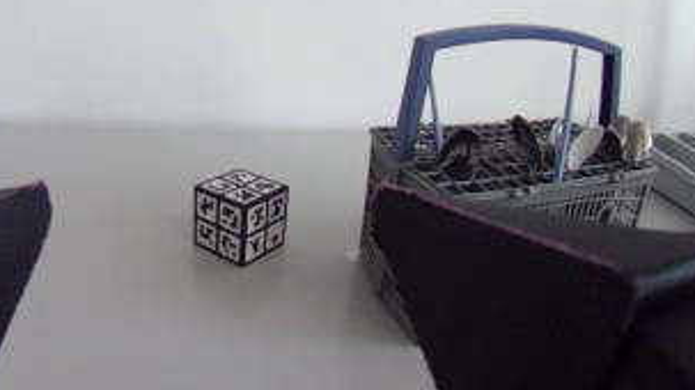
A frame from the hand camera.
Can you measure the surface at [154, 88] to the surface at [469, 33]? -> 0.548 meters
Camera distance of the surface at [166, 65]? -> 0.733 meters
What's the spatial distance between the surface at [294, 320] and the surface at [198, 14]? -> 0.519 meters
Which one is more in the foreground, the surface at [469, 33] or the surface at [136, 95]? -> the surface at [469, 33]
